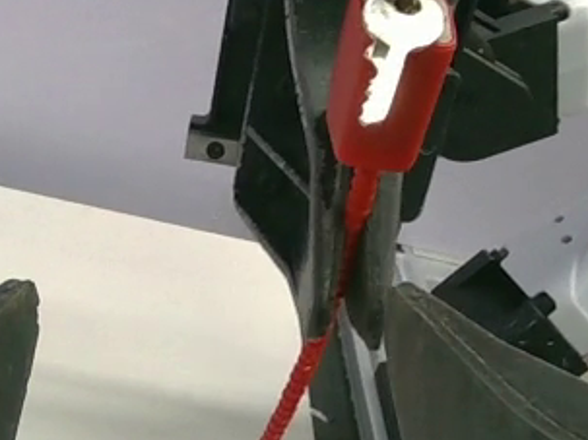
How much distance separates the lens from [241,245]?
27.85 inches

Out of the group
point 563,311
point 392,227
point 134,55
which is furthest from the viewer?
point 134,55

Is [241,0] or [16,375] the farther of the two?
[241,0]

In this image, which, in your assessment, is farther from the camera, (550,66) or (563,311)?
(563,311)

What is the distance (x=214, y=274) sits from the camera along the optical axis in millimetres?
656

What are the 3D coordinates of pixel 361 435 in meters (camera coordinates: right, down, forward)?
(0.047, 0.154, 0.550)

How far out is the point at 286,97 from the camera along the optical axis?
216 millimetres

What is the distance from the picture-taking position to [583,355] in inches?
17.18

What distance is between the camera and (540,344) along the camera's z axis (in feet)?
1.388

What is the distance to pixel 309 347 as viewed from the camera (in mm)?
173

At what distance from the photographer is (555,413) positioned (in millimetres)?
87

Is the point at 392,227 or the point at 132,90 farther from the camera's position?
the point at 132,90

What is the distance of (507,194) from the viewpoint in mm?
789

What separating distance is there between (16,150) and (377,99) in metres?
0.638

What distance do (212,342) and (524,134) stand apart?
32.3 centimetres

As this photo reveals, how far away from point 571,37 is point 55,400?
1.181ft

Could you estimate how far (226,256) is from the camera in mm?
684

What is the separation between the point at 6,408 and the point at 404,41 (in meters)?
0.096

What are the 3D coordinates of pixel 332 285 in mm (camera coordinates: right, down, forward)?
(8, 14, 166)

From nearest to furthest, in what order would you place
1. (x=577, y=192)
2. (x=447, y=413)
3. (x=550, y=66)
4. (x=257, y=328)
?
(x=447, y=413) < (x=550, y=66) < (x=257, y=328) < (x=577, y=192)

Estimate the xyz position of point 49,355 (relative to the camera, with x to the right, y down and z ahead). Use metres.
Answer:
(-0.167, 0.092, 0.503)

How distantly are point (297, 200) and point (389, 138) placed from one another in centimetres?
6.3

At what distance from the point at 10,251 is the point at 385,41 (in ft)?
1.705
